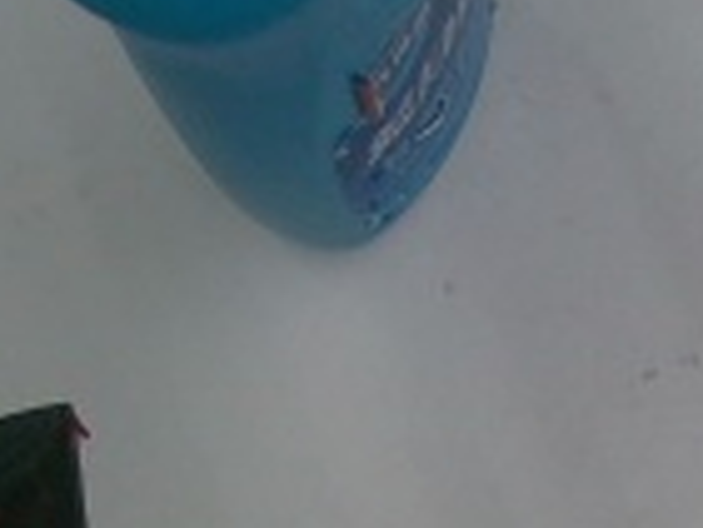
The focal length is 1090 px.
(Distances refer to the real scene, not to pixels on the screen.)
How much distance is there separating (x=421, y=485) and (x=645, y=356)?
6.8 centimetres

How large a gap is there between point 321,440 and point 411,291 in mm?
46

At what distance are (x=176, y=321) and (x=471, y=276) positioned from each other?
0.078 metres

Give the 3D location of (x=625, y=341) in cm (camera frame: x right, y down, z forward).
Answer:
(7.2, 2.0, 27.8)

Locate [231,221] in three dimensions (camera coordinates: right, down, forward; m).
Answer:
(-0.031, -0.010, 0.293)

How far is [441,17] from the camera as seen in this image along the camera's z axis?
0.202m

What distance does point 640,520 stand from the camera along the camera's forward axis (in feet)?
0.887

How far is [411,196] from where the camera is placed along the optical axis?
27.5 cm

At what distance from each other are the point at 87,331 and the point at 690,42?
0.177 metres

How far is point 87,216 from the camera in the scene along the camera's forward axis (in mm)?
298

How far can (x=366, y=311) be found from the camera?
286 millimetres

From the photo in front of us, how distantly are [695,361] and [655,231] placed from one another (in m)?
0.036

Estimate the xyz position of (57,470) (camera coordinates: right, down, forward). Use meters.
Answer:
(-0.023, 0.017, 0.089)

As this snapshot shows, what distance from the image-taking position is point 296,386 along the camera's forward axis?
28.5 centimetres

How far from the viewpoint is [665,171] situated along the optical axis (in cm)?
28.4

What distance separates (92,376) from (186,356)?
25 millimetres

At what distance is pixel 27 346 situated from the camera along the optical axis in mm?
294

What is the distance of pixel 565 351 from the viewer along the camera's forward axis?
27.9 centimetres
